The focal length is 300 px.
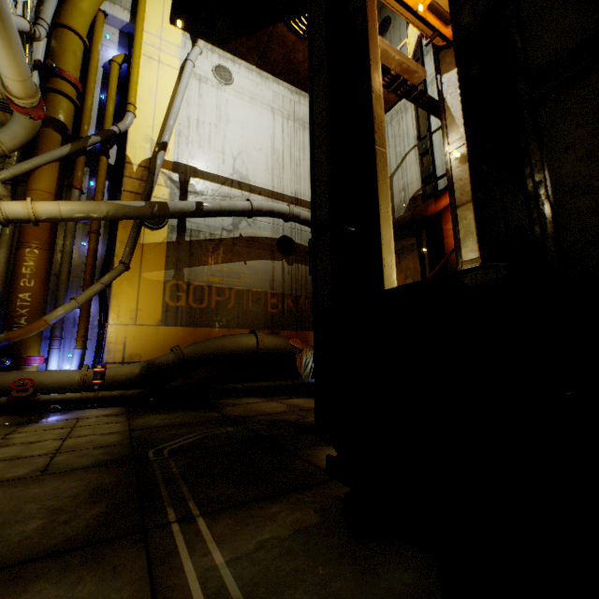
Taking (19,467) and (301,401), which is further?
(301,401)

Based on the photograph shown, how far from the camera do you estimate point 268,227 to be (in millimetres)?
11359

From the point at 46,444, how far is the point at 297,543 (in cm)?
378

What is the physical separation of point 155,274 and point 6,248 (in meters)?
3.34

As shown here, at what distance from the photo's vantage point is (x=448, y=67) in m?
7.67

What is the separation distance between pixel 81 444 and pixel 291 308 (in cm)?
808

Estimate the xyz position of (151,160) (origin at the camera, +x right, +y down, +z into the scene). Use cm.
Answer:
(-474, -444, 958)

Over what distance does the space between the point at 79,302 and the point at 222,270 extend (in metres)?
4.06

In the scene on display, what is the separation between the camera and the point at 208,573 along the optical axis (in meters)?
1.48

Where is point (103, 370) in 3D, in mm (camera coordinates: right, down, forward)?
(-4455, 1605, 6805)

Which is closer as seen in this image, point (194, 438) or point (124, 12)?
point (194, 438)

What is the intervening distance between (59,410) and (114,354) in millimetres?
2398

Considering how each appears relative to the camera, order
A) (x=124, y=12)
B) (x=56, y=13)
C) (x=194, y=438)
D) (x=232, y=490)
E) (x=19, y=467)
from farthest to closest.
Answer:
(x=124, y=12), (x=56, y=13), (x=194, y=438), (x=19, y=467), (x=232, y=490)

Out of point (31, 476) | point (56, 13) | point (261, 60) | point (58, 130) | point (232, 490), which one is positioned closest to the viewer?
point (232, 490)

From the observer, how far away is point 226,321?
32.7 ft

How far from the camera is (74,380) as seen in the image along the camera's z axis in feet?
22.0

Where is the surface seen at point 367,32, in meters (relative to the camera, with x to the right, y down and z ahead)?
(1.06, -4.16, 4.67)

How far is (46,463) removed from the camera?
10.00ft

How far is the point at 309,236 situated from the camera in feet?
40.3

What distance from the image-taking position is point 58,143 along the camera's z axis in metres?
8.19

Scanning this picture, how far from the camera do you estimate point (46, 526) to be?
6.27 feet

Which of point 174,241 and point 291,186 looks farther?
point 291,186

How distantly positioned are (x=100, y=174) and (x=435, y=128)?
1132 cm
